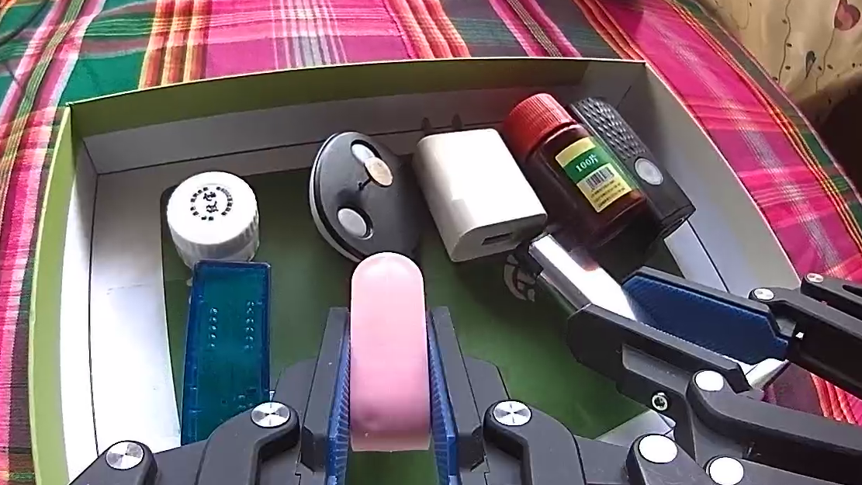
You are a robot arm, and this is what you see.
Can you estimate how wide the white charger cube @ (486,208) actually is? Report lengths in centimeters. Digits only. 3.4
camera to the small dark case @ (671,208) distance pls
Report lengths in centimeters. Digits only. 15.4
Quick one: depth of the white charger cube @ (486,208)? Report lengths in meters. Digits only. 0.143
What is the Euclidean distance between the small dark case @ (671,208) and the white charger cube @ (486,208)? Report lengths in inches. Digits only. 3.0
